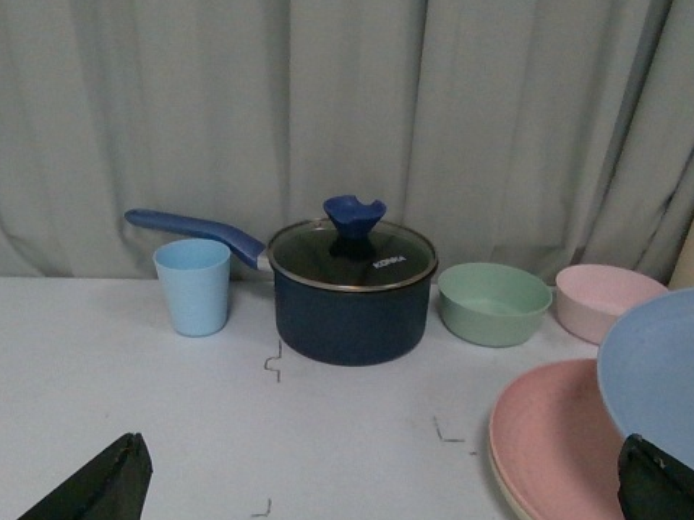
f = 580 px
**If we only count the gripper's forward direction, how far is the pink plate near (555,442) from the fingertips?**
269 mm

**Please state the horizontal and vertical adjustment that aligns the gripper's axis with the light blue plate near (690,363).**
right by 253 mm; down by 161 mm

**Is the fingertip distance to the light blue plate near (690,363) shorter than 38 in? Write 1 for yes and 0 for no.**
1

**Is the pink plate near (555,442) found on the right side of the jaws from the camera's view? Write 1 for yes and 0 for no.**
1

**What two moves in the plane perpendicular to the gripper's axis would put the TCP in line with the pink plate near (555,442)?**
right by 180 mm; down by 246 mm

